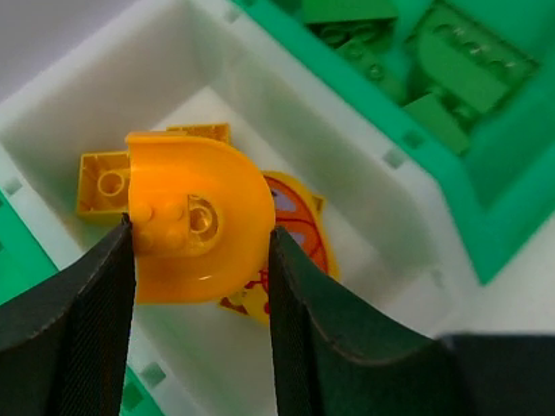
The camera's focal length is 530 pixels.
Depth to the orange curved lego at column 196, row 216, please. 14.7cm
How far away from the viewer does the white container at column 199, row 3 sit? 21.7cm
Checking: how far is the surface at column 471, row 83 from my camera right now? 25.2cm
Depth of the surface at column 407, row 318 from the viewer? 21.3cm
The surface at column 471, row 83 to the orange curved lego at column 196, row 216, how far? 16.5cm
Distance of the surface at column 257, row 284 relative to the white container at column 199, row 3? 12.0cm
